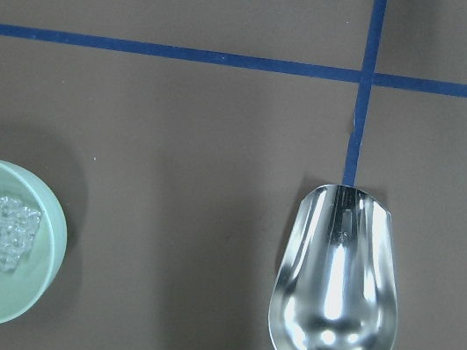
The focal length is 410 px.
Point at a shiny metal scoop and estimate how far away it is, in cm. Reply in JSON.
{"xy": [336, 288], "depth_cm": 31.6}
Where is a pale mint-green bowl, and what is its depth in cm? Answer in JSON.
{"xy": [14, 292], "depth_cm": 35.4}
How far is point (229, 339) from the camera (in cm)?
36.1
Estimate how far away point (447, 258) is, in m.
0.335
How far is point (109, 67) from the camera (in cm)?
35.3
